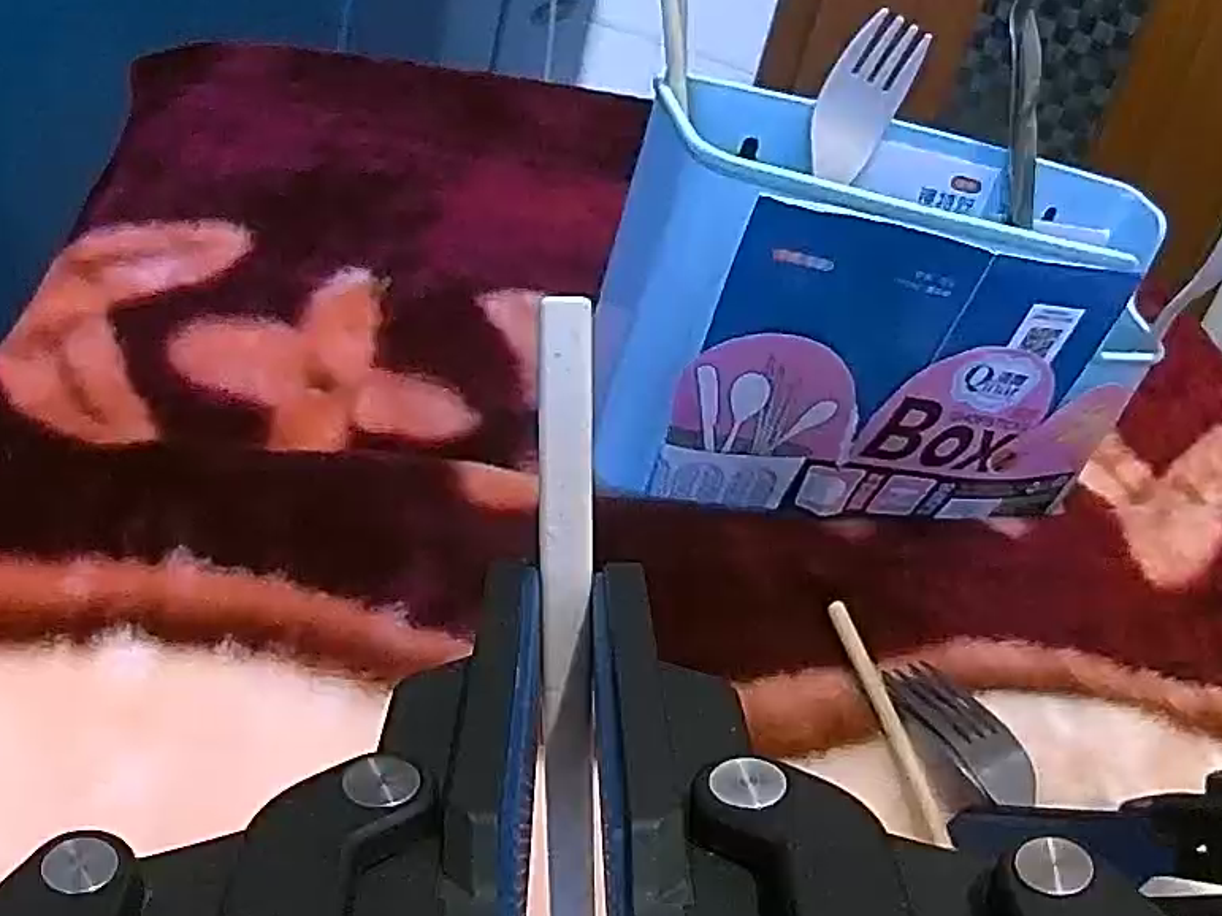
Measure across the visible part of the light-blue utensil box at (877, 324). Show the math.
True size ~ 12.7 cm
Edges: (855, 514), (902, 122)
Size in pixels = sqrt((902 - 855)**2 + (514 - 122)**2) = 395 px
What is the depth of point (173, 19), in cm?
66.3
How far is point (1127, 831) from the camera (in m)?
0.17
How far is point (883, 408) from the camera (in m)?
0.27
